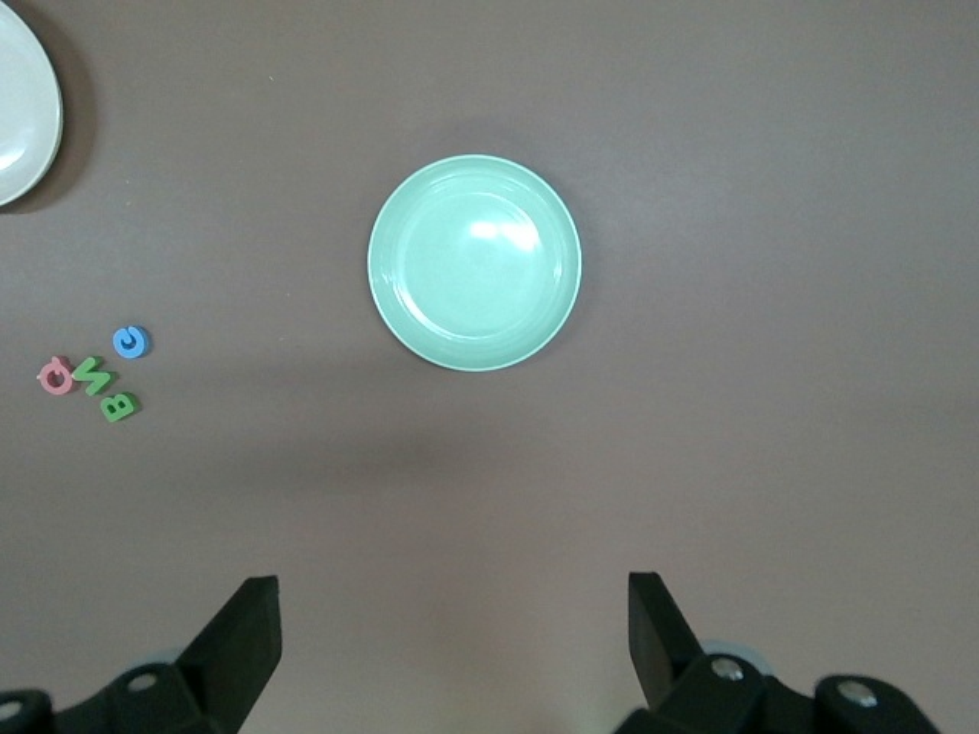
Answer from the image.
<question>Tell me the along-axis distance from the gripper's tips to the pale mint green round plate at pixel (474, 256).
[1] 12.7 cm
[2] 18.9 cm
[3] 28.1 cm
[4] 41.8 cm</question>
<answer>[4]</answer>
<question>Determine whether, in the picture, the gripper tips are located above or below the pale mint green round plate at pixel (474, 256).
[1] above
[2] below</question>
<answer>[2]</answer>
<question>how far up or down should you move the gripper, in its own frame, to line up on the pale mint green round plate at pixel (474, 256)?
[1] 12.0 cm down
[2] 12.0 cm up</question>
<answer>[2]</answer>
